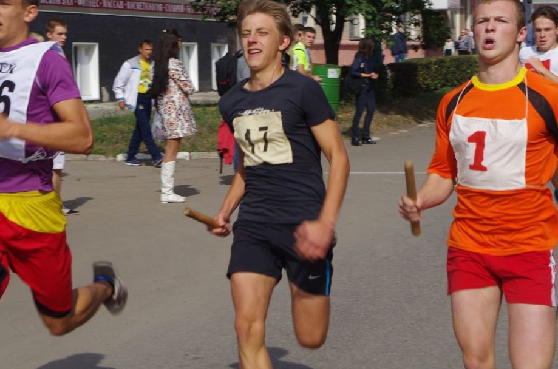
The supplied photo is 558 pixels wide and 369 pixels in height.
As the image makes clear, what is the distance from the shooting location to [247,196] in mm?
4892

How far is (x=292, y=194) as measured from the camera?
4.77 m

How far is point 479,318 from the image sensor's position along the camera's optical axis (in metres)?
4.14

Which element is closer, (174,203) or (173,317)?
(173,317)

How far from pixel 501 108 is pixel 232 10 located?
61.5ft

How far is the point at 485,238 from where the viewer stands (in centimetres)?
424

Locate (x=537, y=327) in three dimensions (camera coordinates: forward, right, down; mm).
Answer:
(4085, 946, 523)

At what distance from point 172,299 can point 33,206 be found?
3049 mm

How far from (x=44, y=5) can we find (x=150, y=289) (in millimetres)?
19487

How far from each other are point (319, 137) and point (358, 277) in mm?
3566

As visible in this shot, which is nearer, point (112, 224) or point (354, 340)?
point (354, 340)

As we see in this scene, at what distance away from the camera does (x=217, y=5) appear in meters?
23.9

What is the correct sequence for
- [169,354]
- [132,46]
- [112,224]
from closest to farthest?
[169,354]
[112,224]
[132,46]

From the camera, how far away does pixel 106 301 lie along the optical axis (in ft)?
17.7

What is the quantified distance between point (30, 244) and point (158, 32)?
26.5m

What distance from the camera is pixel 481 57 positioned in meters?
4.26

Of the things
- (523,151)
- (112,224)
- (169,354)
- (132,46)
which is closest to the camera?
(523,151)

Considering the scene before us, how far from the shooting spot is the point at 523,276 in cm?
414

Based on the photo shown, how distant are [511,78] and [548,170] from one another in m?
0.38

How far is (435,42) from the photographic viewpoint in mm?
25844

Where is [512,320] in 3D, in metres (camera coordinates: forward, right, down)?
(4.16, 0.87, 0.51)

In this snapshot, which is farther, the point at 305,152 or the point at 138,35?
the point at 138,35

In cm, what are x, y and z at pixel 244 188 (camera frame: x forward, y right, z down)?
(500, -15, 2)
